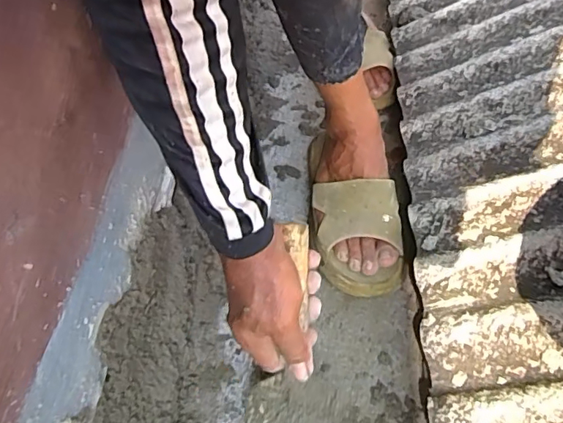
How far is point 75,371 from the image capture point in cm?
39.8

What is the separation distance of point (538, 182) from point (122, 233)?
1.390ft

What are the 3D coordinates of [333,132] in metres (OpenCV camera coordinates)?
(0.073, -0.110, 0.678)

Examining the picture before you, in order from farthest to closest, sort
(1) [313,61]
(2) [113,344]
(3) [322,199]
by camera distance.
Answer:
1. (3) [322,199]
2. (1) [313,61]
3. (2) [113,344]

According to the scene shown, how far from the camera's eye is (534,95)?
1.952 ft

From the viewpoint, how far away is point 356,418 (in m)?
0.543

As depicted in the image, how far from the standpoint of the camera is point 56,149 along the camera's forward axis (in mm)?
343

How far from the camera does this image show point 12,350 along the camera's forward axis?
313 mm

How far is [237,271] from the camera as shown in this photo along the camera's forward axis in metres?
0.420

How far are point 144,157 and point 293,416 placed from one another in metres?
0.289

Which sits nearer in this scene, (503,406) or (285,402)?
(503,406)

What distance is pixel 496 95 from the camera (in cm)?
61.8

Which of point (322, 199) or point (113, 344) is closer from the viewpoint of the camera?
point (113, 344)

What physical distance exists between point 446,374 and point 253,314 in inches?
8.11

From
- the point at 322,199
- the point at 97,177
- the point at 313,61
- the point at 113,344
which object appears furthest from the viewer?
the point at 322,199

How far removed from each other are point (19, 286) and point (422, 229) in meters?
0.415

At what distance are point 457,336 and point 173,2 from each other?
1.258 feet

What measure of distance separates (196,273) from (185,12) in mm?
375

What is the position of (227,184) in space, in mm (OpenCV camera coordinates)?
(-39, -21, 381)

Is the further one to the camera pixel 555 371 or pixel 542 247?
pixel 542 247

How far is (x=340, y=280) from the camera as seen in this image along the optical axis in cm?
61.8

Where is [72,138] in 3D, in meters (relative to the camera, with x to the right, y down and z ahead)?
(-0.145, -0.052, 0.362)

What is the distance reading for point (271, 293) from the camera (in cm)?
41.7
